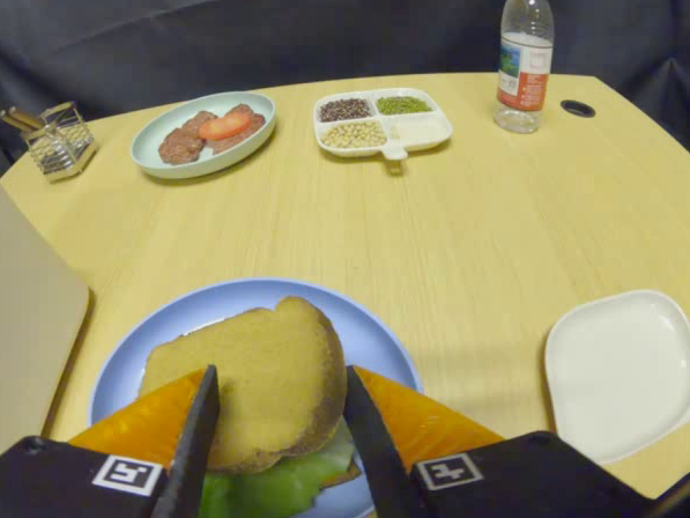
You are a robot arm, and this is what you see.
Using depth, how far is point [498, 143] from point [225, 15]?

55.7cm

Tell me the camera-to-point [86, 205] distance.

38.0cm

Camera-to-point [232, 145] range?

41.6cm

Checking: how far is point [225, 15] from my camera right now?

52.6cm

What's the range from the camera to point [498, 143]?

40.9cm

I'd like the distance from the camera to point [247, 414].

12.5cm

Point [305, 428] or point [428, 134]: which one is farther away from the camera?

point [428, 134]

